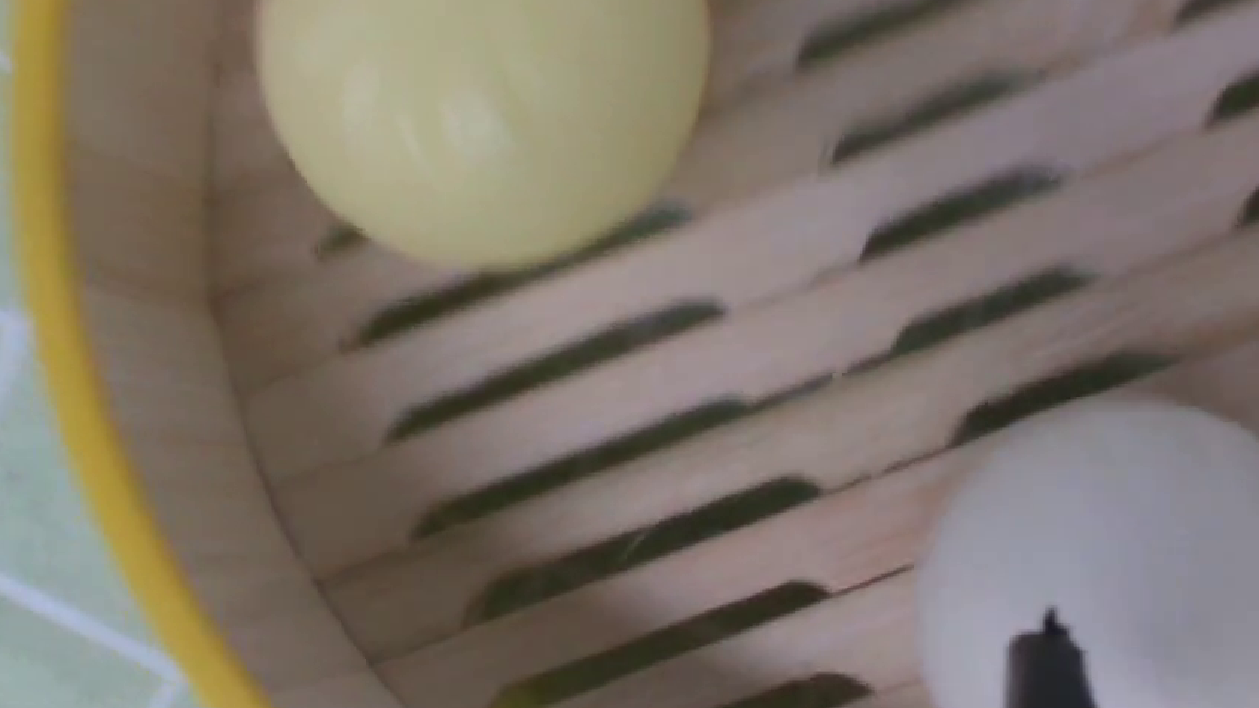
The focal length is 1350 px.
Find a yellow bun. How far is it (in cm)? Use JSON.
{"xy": [481, 51], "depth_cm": 16.8}
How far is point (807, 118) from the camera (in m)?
0.203
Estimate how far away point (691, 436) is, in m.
0.202
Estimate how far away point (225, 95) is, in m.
0.202
